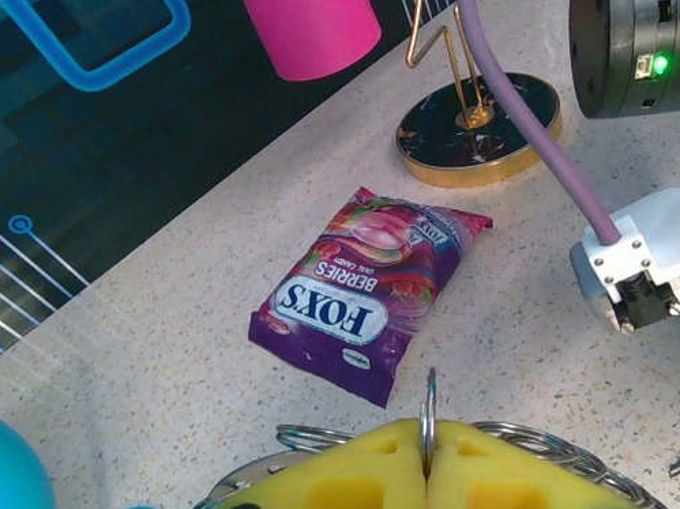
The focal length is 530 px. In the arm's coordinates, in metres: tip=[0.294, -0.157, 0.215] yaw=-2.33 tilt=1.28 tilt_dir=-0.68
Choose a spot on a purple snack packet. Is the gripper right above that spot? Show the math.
Purple snack packet: at (341, 319)
Spot straight below the gripper: below the image
Gap right in the image: about -0.112 m
Gap up in the image: about 0.188 m
Image right, in the arm's axes = (cos(yaw), sin(yaw)) = (cos(-2.33), sin(-2.33)) = (-0.688, -0.725)
Image up, in the arm's axes = (-sin(yaw), cos(yaw)) = (0.725, -0.688)
Move = gap right * image right + gap up * image up = -0.112 * (-0.688, -0.725) + 0.188 * (0.725, -0.688) = (0.213, -0.048) m
New position = tip + move = (0.294, -0.157) + (0.213, -0.048) = (0.507, -0.205) m
Distance to move = sqrt(0.213^2 + (-0.048)^2) = 0.218 m
Lined up (within 0.02 m)? 0.218 >= 0.02, so no
